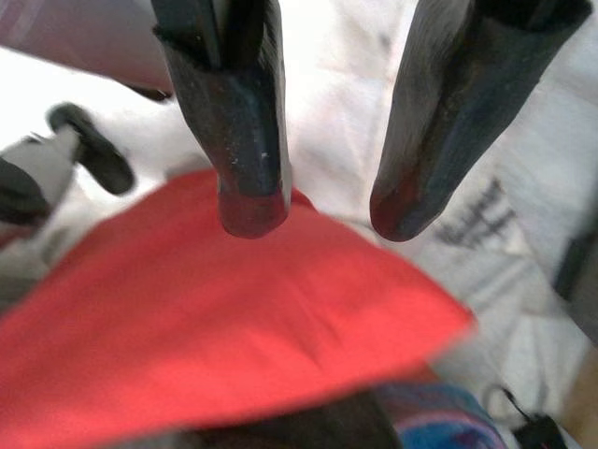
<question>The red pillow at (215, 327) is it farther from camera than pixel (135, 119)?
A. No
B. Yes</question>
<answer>A.</answer>
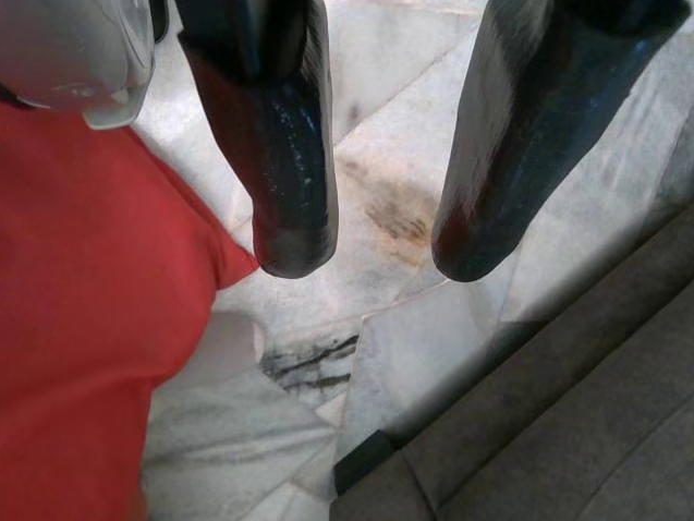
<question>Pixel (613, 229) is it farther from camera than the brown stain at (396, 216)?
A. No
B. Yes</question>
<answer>B.</answer>
